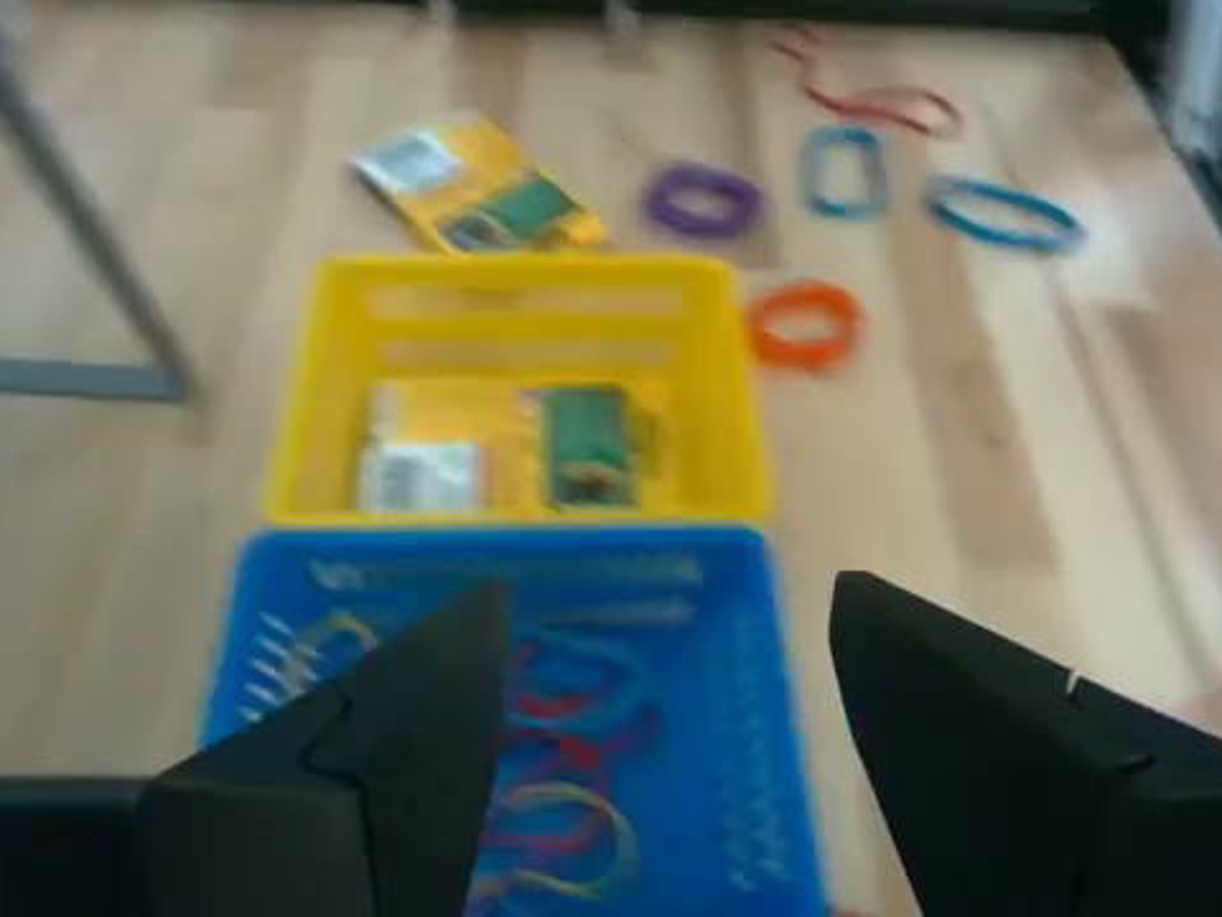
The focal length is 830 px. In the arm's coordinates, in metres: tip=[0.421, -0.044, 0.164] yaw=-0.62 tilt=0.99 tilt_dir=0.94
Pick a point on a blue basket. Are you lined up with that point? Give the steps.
Blue basket: pixel (711, 801)
Where the gripper would land if lowered straight down: (630, 864)
Offset right in the picture ~ 0.025 m
Offset up in the picture ~ 0.019 m
Picture right, in the arm's axes = (cos(yaw), sin(yaw)) = (cos(-0.62), sin(-0.62)) = (0.814, -0.581)
Picture up, in the arm's axes = (-sin(yaw), cos(yaw)) = (0.581, 0.814)
Move = offset right * picture right + offset up * picture up = 0.025 * (0.814, -0.581) + 0.019 * (0.581, 0.814) = (0.031, 0.001) m
New position = tip + move = (0.421, -0.044) + (0.031, 0.001) = (0.452, -0.043) m
Length of the move = sqrt(0.031**2 + 0.001**2) = 0.031 m
Lined up (within 0.02 m)? 0.031 >= 0.02, so no
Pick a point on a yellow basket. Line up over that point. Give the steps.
Yellow basket: pixel (530, 319)
Where the gripper would land if lowered straight down: (630, 864)
Offset right in the picture ~ -0.038 m
Offset up in the picture ~ 0.189 m
Picture right, in the arm's axes = (cos(yaw), sin(yaw)) = (cos(-0.62), sin(-0.62)) = (0.814, -0.581)
Picture up, in the arm's axes = (-sin(yaw), cos(yaw)) = (0.581, 0.814)
Move = offset right * picture right + offset up * picture up = -0.038 * (0.814, -0.581) + 0.189 * (0.581, 0.814) = (0.079, 0.176) m
New position = tip + move = (0.421, -0.044) + (0.079, 0.176) = (0.500, 0.132) m
Length of the move = sqrt(0.079**2 + 0.176**2) = 0.193 m
Already lined up (within 0.02 m)? 0.193 >= 0.02, so no
